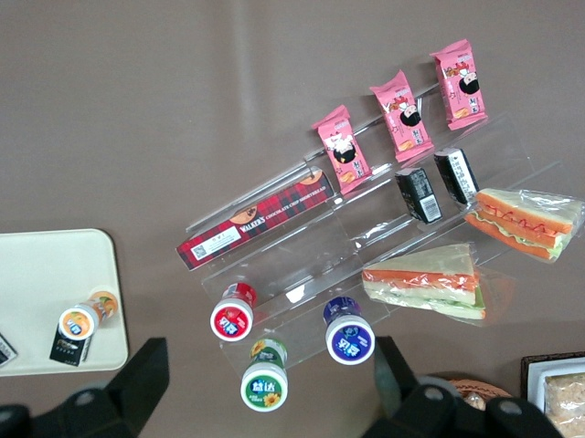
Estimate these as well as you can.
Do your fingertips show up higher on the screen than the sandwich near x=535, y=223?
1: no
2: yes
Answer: 1
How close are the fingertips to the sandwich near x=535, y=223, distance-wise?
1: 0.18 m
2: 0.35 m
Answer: 2
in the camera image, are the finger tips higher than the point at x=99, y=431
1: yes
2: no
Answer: 1
